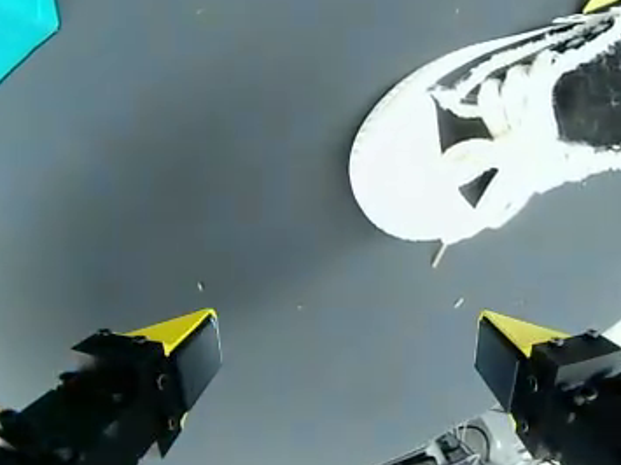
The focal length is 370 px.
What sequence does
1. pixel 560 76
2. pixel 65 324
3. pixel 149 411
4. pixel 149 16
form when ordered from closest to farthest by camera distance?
pixel 149 411, pixel 560 76, pixel 149 16, pixel 65 324

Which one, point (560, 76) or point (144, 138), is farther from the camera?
point (144, 138)

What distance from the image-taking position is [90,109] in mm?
219

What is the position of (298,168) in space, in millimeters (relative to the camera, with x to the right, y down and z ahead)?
(-8, -40, 230)

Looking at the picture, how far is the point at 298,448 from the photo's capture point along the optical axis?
288 millimetres

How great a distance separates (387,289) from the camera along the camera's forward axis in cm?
24.9

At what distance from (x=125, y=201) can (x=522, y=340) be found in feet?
0.80

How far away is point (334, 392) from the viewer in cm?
27.1

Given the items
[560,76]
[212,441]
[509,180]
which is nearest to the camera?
[560,76]

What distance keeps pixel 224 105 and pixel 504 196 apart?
0.17 meters

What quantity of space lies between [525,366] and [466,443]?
3.882 ft

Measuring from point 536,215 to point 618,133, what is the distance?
116 millimetres

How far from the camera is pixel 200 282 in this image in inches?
9.79

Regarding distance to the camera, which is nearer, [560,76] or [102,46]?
[560,76]

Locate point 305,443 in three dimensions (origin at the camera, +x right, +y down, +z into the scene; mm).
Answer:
(-9, 185, 286)

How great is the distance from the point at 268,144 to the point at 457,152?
115mm

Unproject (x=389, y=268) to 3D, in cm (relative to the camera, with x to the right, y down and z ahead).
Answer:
(5.3, 2.5, 24.6)

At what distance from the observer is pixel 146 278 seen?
248 millimetres

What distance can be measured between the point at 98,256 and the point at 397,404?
259 millimetres

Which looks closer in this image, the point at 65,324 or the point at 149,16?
the point at 149,16

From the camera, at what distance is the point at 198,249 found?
0.24 m

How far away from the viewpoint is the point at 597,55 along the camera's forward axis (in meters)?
0.12

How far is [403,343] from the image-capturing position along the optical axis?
0.855ft
